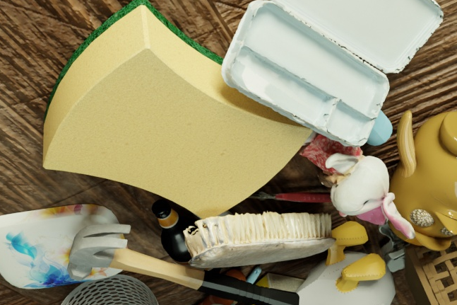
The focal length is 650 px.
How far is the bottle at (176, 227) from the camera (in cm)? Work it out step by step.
Edge pixels: (174, 203), (175, 261)
True span across the view: about 8.3 cm
Span in the image = sqrt((175 - 174)^2 + (261 - 203)^2) = 58 px
Distance = focal length * true span / span in the image = 650 * 8.3 / 58 = 93.0 cm
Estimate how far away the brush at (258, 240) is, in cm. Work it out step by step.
Edge pixels: (185, 244), (332, 229)
True span across the view: about 20.1 cm
Span in the image = sqrt((332 - 185)^2 + (244 - 229)^2) = 148 px
Distance = focal length * true span / span in the image = 650 * 20.1 / 148 = 88.3 cm
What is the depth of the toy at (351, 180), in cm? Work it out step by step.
Edge pixels: (313, 137), (414, 237)
True span across the view: about 17.6 cm
Span in the image = sqrt((414 - 313)^2 + (237 - 137)^2) = 142 px
Distance = focal length * true span / span in the image = 650 * 17.6 / 142 = 80.6 cm
